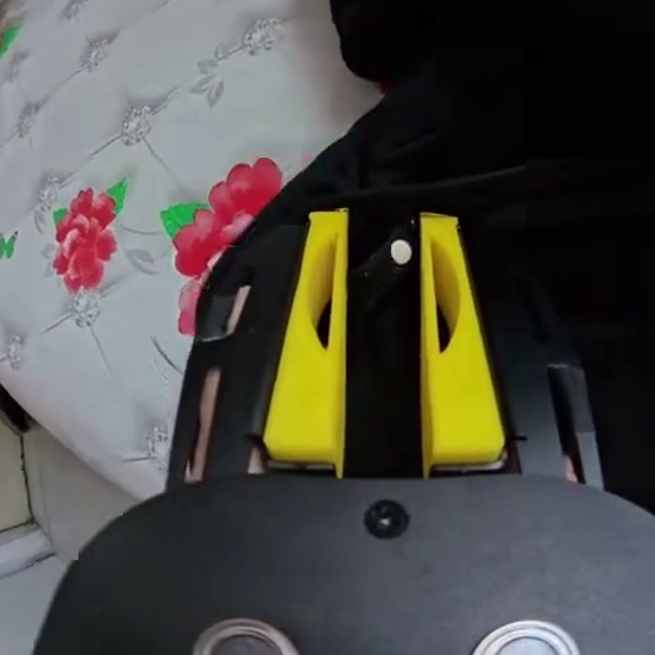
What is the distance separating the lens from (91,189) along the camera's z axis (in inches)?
13.08

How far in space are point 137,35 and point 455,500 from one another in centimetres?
47.0

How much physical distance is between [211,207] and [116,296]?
12.0 cm

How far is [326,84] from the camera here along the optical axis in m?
0.25

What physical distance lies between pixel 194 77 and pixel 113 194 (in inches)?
5.05

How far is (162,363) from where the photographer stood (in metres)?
0.30

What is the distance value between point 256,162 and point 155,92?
14.6 cm

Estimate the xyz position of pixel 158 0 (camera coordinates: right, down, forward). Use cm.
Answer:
(-20.4, -32.9, 30.7)

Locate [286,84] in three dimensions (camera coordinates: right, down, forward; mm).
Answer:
(-37, -179, 258)

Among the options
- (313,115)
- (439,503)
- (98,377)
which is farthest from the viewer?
(98,377)

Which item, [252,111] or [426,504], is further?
[252,111]

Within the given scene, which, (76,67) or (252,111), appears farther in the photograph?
(76,67)

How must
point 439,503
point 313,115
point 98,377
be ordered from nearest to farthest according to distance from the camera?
1. point 439,503
2. point 313,115
3. point 98,377

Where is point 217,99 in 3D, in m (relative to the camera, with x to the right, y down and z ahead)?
(-0.098, -0.178, 0.280)

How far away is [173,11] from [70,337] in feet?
1.09

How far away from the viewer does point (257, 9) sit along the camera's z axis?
26.5cm

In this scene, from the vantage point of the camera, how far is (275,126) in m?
0.26

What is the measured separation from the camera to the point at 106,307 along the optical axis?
0.32m

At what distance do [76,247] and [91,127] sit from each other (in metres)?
0.12

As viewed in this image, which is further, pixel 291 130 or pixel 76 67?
pixel 76 67

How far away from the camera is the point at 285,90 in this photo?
0.848 ft

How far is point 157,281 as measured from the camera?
303 mm

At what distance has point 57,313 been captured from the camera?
0.35 metres
